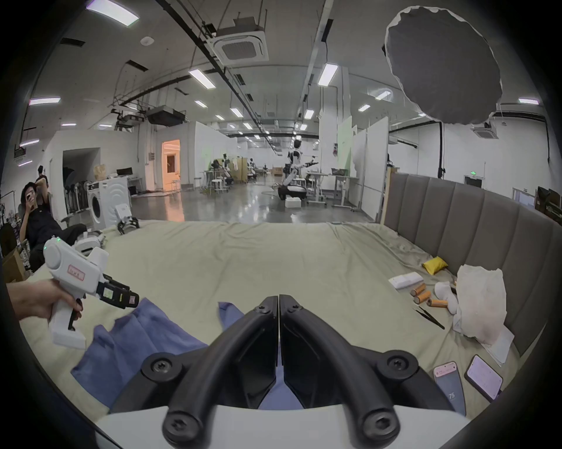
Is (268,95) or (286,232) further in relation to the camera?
(268,95)

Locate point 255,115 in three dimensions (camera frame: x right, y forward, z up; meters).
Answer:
(-1.158, 6.415, 4.935)

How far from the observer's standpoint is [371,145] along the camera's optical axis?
254.1 centimetres

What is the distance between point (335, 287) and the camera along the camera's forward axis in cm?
43.8

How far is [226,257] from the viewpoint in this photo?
583mm

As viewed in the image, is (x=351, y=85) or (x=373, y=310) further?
(x=351, y=85)

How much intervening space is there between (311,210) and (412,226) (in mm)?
2640

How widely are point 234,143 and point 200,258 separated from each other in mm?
7248

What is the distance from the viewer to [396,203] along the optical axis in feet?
2.677

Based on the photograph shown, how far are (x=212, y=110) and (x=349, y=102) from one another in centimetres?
565.6

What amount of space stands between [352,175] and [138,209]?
218.27 inches

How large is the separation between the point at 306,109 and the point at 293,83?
1223 millimetres

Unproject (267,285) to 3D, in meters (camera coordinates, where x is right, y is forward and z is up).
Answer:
(-0.039, 0.449, -0.172)

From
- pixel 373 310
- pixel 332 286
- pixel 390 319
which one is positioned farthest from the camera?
pixel 332 286

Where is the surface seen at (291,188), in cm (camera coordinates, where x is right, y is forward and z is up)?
(26.0, 391.1, 87.5)

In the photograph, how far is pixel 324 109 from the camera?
190.34 inches

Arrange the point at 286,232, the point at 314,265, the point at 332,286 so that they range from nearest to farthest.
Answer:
the point at 332,286
the point at 314,265
the point at 286,232

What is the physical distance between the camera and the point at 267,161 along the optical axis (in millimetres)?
6526

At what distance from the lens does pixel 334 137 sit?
505.9 cm

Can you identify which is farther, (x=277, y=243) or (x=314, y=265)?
(x=277, y=243)

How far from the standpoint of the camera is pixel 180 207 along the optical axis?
3616 mm

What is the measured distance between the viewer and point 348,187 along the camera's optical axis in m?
3.981

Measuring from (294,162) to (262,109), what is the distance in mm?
4661
